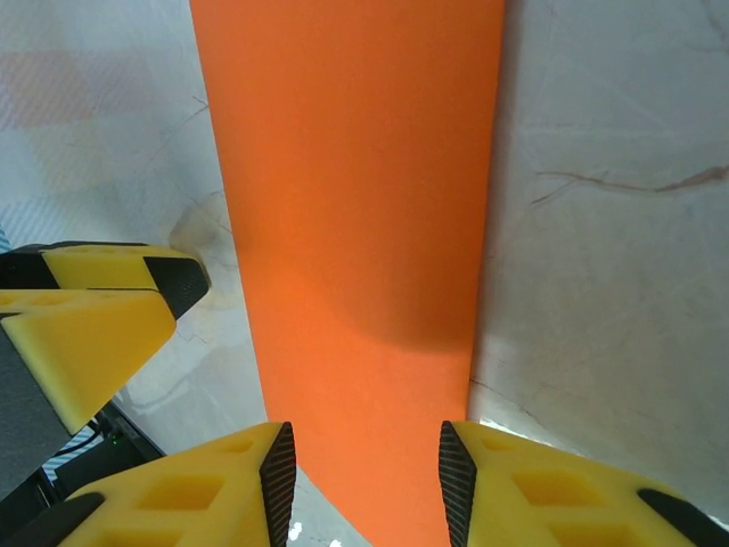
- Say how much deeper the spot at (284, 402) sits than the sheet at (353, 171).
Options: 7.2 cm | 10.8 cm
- 7.2 cm
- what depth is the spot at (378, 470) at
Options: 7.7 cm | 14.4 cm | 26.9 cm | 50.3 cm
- 14.4 cm
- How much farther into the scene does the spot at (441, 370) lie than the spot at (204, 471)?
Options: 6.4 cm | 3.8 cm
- 3.8 cm
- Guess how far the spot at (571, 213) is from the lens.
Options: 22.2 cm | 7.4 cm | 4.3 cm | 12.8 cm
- 7.4 cm
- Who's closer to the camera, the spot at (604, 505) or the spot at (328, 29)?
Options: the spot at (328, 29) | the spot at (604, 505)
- the spot at (604, 505)
